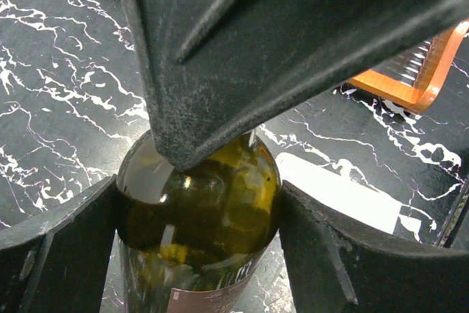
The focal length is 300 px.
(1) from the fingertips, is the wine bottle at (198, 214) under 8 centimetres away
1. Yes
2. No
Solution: 1. Yes
